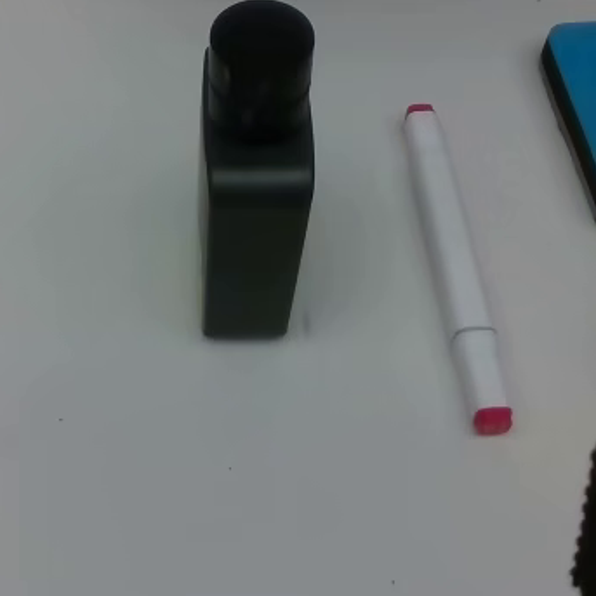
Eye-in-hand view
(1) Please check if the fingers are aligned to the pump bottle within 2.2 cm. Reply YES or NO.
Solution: NO.
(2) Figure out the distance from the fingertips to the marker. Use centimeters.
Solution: 31.4 cm.
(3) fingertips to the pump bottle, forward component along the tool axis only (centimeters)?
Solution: 20.7 cm.
